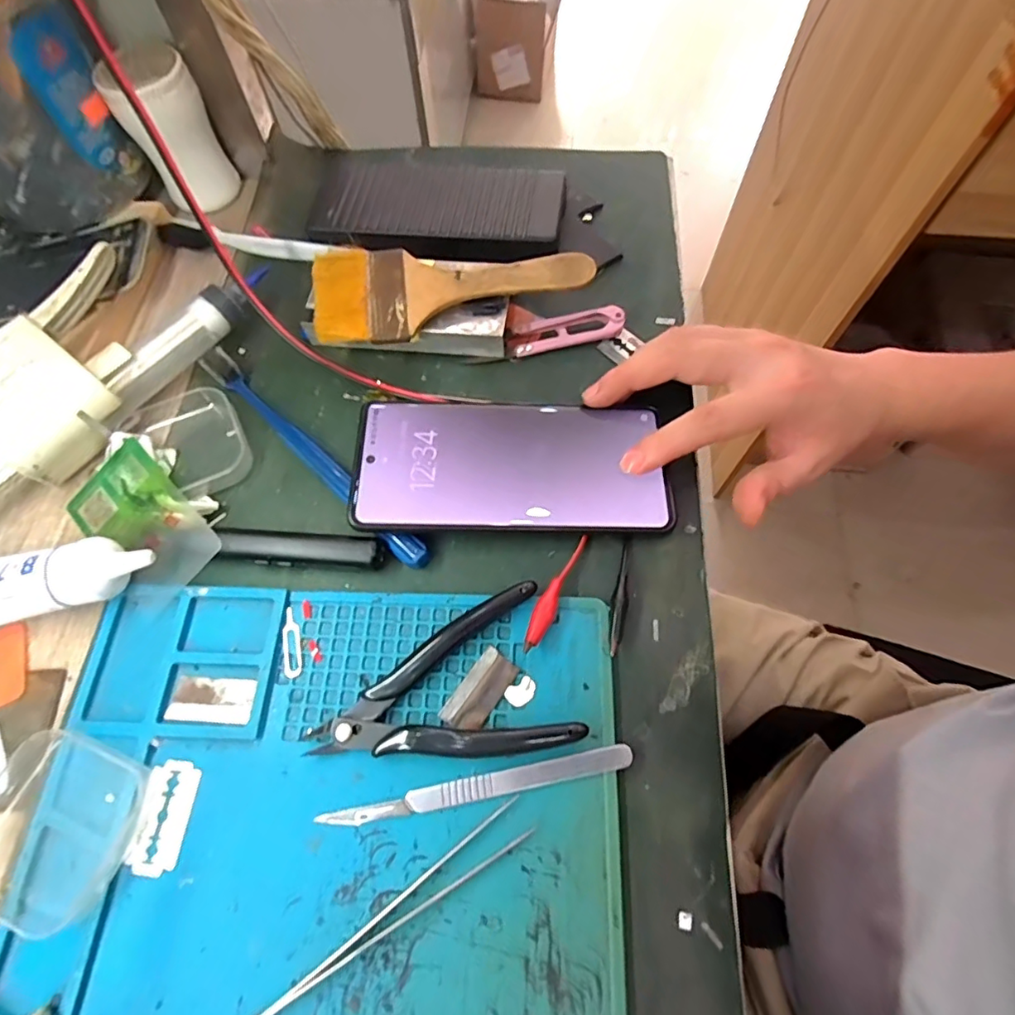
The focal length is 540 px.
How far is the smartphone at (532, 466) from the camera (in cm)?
28.9
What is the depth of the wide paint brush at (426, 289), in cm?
32.2
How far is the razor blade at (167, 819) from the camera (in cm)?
23.4
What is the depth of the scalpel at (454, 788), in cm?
23.2
